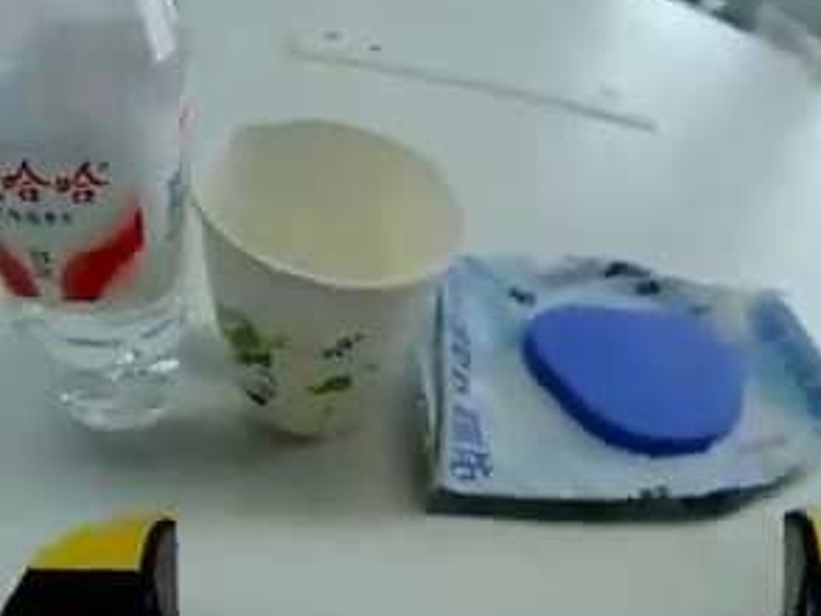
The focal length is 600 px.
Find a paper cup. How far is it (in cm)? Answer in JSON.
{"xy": [332, 222], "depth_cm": 17.8}
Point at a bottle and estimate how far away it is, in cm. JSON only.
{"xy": [63, 57], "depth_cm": 8.6}
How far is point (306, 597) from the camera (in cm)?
14.7
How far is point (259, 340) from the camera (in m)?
0.147
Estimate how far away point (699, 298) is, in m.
0.292
